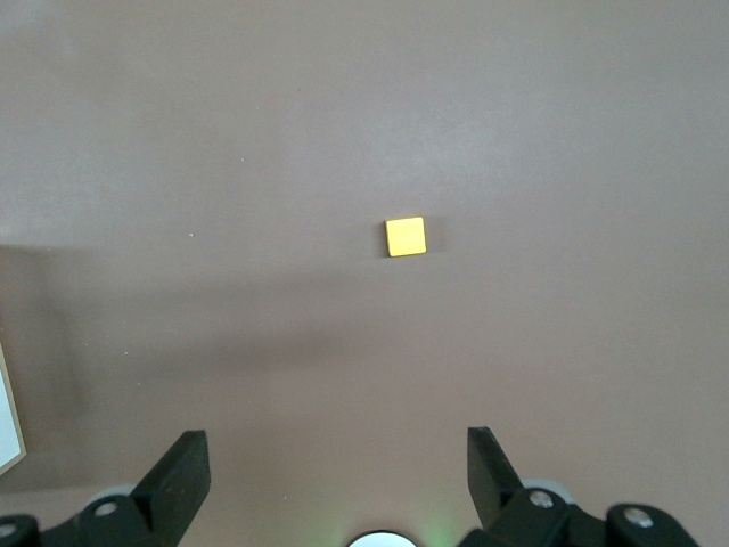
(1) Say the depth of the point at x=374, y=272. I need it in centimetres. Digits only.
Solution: 67.1
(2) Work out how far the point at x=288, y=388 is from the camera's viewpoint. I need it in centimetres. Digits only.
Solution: 70.2
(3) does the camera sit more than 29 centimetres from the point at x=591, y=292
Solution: yes
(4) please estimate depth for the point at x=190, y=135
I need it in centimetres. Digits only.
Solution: 64.1
